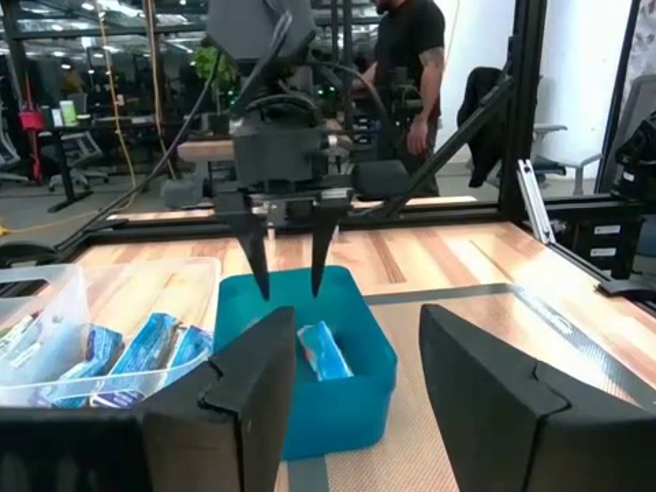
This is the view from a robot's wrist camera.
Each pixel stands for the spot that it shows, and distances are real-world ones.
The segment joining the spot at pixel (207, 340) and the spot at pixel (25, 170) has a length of 4716 millimeters.
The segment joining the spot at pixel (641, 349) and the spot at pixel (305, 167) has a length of 367 millimeters.
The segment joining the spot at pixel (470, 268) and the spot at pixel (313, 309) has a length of 257 millimeters.
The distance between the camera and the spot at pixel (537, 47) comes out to 694 millimeters.
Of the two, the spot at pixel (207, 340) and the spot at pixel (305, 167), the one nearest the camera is the spot at pixel (305, 167).
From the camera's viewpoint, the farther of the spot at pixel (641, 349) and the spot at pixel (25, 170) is the spot at pixel (25, 170).
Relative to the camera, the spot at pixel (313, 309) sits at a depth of 459 millimeters.
